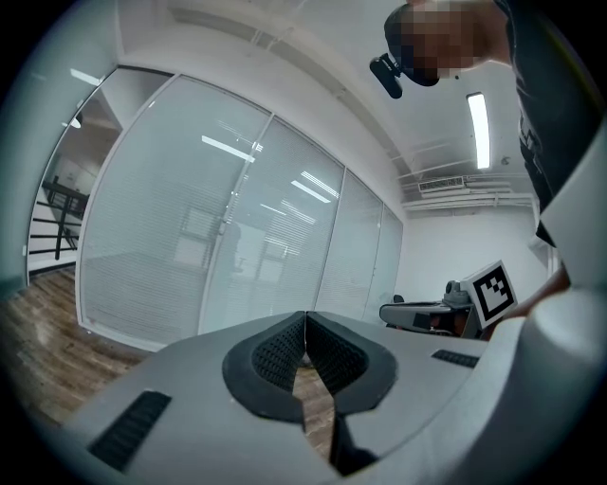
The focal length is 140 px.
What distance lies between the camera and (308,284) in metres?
1.577

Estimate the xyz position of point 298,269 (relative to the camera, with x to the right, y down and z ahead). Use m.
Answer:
(-0.066, 0.284, 1.498)

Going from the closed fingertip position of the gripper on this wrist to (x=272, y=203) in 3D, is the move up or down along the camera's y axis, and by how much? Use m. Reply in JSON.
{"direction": "up", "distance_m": 0.432}

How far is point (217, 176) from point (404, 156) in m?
3.483

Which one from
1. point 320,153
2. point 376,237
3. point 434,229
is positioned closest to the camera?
point 320,153

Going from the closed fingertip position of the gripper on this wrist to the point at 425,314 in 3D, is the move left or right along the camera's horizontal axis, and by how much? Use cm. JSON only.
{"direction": "right", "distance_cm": 14.4}

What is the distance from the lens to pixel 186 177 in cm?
88.1

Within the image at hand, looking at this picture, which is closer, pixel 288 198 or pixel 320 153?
pixel 288 198

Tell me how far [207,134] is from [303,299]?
191.5 centimetres

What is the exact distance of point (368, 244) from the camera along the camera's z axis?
224.1cm

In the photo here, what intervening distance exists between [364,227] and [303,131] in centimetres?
164.0

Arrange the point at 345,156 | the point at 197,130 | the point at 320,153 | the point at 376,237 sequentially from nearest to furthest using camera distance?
the point at 197,130
the point at 320,153
the point at 345,156
the point at 376,237

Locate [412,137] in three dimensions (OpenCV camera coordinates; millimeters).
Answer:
(2059, -2019, 1985)

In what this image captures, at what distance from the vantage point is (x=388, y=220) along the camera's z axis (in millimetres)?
2676

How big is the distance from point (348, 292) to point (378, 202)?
1.733 m

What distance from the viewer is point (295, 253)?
4.830ft

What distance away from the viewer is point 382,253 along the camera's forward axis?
8.350 ft

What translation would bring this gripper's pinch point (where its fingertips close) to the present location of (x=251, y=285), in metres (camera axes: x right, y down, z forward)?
(-0.486, 0.336, 1.115)

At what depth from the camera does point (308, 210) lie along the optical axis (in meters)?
1.553

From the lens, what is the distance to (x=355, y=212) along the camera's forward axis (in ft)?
6.638

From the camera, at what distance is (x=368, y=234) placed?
2.237 m

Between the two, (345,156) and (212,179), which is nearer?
(212,179)

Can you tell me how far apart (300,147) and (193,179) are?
116.3 centimetres

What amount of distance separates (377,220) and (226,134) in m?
2.513

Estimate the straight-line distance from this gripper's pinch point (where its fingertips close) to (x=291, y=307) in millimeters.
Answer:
1506

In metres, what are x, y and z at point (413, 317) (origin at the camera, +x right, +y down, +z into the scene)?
(0.142, 0.098, 0.148)

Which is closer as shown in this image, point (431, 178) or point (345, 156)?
point (345, 156)
